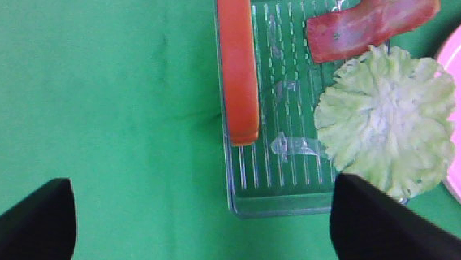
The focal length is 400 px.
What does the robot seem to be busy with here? Handling toy-like food items
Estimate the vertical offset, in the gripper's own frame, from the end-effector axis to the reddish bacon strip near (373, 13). 2.2 centimetres up
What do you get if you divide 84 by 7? Dividing 84 by 7 gives 12.
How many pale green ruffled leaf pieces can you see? Just one
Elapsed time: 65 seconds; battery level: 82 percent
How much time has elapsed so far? The elapsed time is 65 seconds.
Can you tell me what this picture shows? It shows a ridged gray tray on a green surface, with an orange-red bar, a reddish strip and a pale green lettuce-like leaf on or near it, and part of a pink round object at the right edge.
